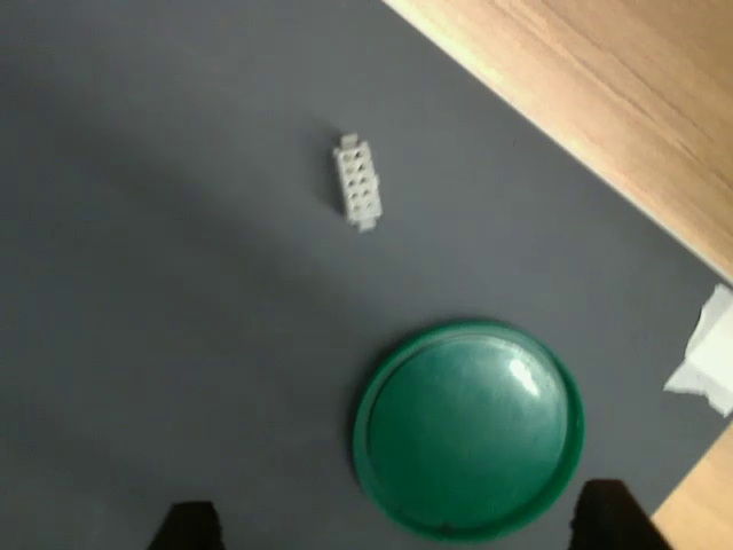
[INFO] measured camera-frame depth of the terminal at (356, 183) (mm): 226
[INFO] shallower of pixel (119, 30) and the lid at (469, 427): pixel (119, 30)
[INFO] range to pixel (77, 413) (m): 0.254
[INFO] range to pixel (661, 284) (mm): 264
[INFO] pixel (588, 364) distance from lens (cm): 26.8
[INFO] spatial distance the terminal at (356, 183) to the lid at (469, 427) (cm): 10.5
